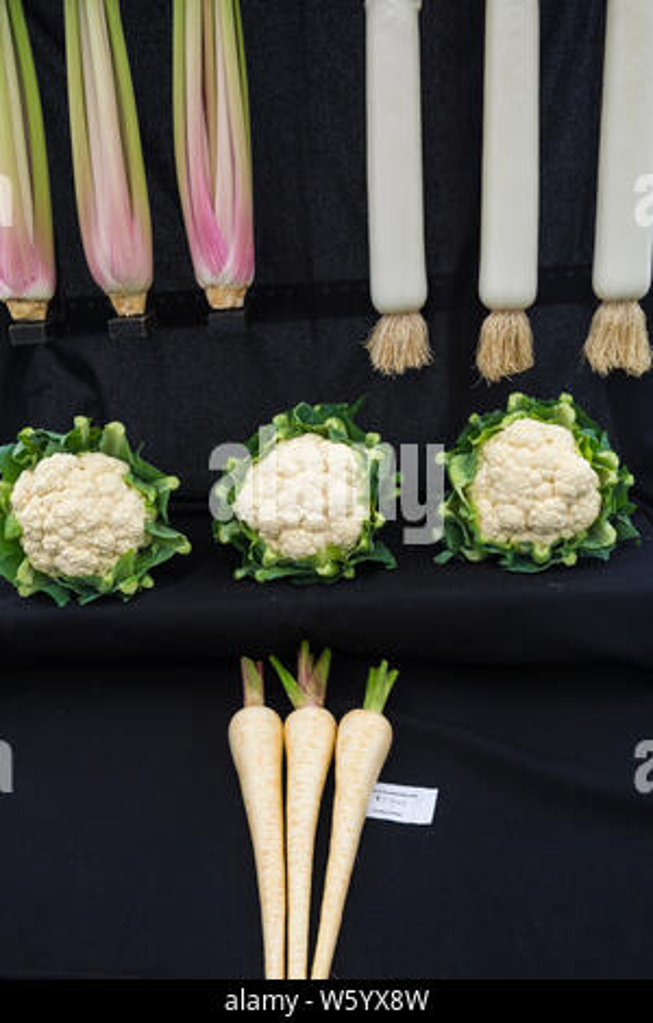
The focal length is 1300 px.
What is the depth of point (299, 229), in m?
1.902
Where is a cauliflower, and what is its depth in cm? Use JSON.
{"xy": [536, 488], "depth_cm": 174.3}
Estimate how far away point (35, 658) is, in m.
1.821
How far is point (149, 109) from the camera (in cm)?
184.7
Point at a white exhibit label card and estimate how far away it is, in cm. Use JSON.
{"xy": [403, 804], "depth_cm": 162.8}
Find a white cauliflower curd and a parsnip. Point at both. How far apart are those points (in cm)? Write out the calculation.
White cauliflower curd: at (79, 514), depth ≈ 172.8 cm
Parsnip: at (305, 795), depth ≈ 161.9 cm
Offset in the image plane ≈ 46.2 cm
Depth offset = 172.8 - 161.9 = 10.9 cm
Distance = sqrt(offset in the image plane^2 + depth offset^2) = sqrt(46.2^2 + 10.9^2) = 47.5 cm
